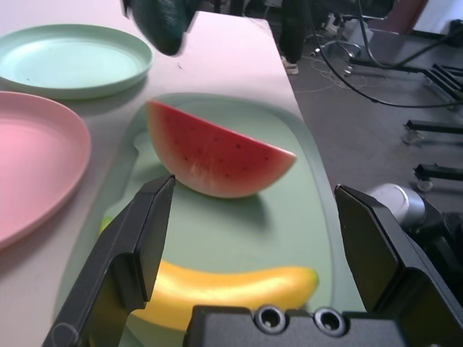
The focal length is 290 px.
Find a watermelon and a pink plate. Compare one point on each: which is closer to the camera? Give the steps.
Watermelon: at (219, 162), depth ~ 24.2 cm
Pink plate: at (45, 144), depth ~ 27.8 cm
Depths: 24.2 < 27.8
Answer: watermelon
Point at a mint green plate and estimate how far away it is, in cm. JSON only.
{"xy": [60, 61], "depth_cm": 38.3}
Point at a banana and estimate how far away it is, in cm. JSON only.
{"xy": [182, 288], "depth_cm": 17.5}
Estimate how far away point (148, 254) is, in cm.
9.0
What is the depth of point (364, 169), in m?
1.560
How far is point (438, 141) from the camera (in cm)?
181.4
